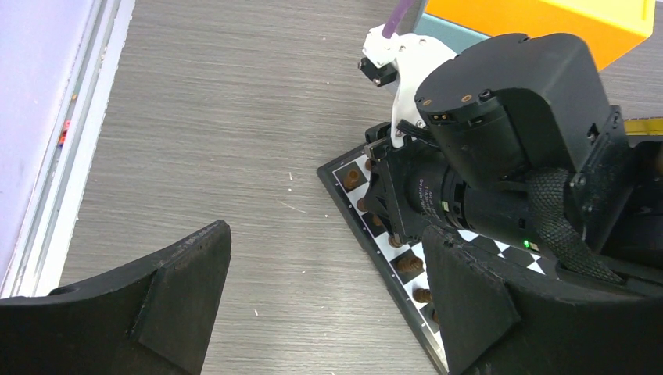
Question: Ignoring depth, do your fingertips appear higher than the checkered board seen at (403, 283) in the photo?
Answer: Yes.

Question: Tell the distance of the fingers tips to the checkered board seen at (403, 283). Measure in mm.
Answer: From the end effector fingertips to the checkered board seen at (403, 283) it is 271 mm.

